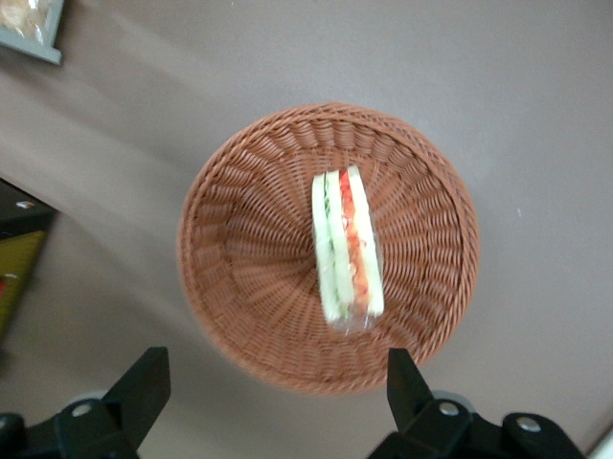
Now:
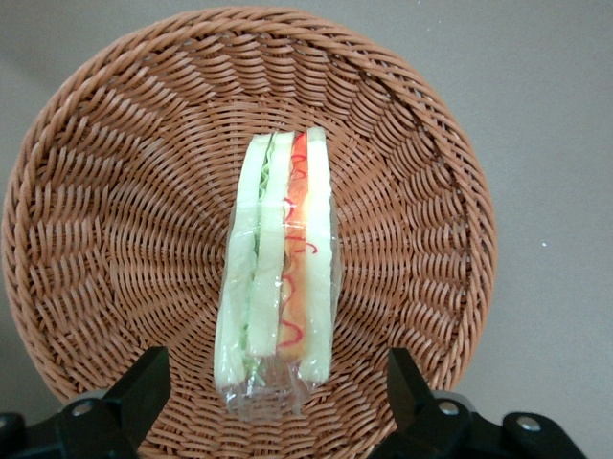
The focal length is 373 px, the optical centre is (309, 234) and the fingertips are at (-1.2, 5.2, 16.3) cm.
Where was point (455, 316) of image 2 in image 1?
[458, 268]
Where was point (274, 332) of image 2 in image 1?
[352, 291]
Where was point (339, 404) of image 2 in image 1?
[394, 336]
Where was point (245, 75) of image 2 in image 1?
[302, 139]
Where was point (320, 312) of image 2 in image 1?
[374, 277]
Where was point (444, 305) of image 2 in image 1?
[451, 262]
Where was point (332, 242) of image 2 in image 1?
[374, 237]
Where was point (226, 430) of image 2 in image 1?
[323, 362]
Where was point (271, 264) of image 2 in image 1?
[343, 255]
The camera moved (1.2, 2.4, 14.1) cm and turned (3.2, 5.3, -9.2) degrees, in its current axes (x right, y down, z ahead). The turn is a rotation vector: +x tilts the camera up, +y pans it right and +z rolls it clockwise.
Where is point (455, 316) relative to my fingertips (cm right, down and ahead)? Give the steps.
In image 1: (458, 268)
Lens distortion: small
Corrected for the turn = (458, 268) rotated by (-3.2, -5.3, 9.2) degrees = (412, 308)
Disparity in x = 412 - 455 = -43 px
Pixels from centre = 412 - 309 = 103 px
Depth = (focal length · move right - pixels from centre · move ahead) / disparity = (373 · 1.2 - 103 · 14.1) / (-43) = (447.6 - 1452.3) / (-43) = -1004.7 / (-43) = 23.4 cm
Right of the camera = (x - centre x) · depth / focal length = (455 - 309) · 23.4 / 373 = 9.2 cm
Down from the camera = (y - centre y) · depth / focal length = (316 - 234) · 23.4 / 373 = 5.1 cm
From the fingertips = (right, down, depth) - fingertips = (9.2, 5.1, 23.4) - (-1.2, 5.2, 16.3) = (10.4, -0.1, 7.1) cm
Between the fingers? no
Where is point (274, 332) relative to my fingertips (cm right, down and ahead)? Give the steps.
In image 1: (352, 291)
Lens distortion: small
Corrected for the turn = (352, 291) rotated by (-3.2, -5.3, 9.2) degrees = (306, 316)
Disparity in x = 306 - 274 = 32 px
Pixels from centre = 306 - 309 = -3 px
Depth = (focal length · move right - pixels from centre · move ahead) / disparity = (373 · 1.2 - (-3) · 14.1) / 32 = (447.6 - (-42.3)) / 32 = 489.9 / 32 = 15.3 cm
Right of the camera = (x - centre x) · depth / focal length = (274 - 309) · 15.3 / 373 = -1.4 cm
Down from the camera = (y - centre y) · depth / focal length = (332 - 234) · 15.3 / 373 = 4.0 cm
From the fingertips = (right, down, depth) - fingertips = (-1.4, 4.0, 15.3) - (-1.2, 5.2, 16.3) = (-0.2, -1.2, -1.0) cm
Between the fingers? maybe
